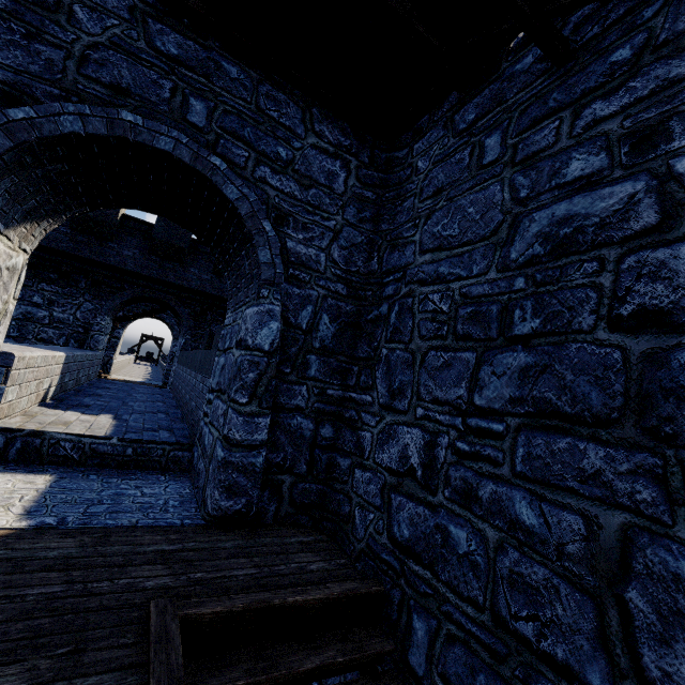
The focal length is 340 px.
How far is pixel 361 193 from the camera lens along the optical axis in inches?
208

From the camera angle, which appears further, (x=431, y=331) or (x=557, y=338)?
(x=431, y=331)

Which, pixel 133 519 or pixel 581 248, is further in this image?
pixel 133 519

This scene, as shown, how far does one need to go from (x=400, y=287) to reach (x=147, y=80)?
12.5 ft

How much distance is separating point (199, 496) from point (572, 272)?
489cm

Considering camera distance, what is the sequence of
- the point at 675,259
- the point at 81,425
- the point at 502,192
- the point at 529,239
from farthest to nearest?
the point at 81,425
the point at 502,192
the point at 529,239
the point at 675,259

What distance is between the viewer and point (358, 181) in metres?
5.26

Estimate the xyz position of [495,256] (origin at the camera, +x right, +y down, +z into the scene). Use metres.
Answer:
(1.47, -0.83, 3.30)

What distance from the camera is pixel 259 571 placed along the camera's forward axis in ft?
10.8

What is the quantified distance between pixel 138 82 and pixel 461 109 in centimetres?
382

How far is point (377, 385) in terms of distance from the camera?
446cm

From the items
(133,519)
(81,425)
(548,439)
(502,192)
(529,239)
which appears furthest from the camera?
(81,425)

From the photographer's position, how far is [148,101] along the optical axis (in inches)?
154

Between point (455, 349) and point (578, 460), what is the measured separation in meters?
1.44

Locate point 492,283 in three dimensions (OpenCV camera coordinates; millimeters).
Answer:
(1424, -563, 3244)

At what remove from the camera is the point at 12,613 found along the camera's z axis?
2.27 meters

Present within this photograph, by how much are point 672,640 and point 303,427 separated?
147 inches

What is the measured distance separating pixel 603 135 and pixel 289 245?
343 centimetres

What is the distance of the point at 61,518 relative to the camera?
359 cm

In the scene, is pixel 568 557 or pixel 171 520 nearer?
pixel 568 557

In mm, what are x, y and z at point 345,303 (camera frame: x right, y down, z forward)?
(40, -578, 5066)

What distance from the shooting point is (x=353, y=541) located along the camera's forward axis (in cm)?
412

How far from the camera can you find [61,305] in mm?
12859
